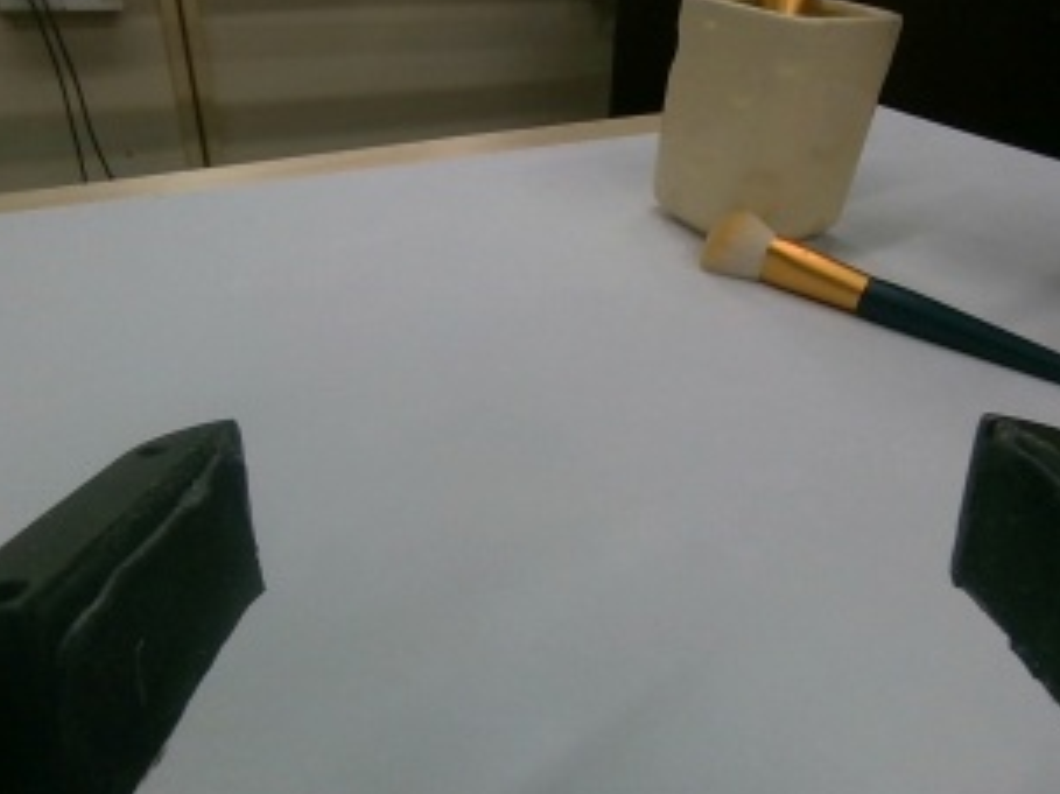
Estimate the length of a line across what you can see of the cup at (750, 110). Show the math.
Physical size ≈ 9.7 cm
Opposite edges: (665, 96), (865, 130)
Apparent size = √((865 − 665)² + (130 − 96)²) = 203 px
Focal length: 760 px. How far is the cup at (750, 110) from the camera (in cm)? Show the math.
Depth = focal length × physical size / apparent size = 760 × 9.7 / 203 = 36.3 cm
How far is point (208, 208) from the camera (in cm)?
38.0
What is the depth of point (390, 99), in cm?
158.6
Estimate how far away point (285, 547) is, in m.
0.201
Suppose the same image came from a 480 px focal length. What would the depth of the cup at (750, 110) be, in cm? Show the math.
Depth = focal length × physical size / apparent size = 480 × 9.7 / 203 = 22.9 cm
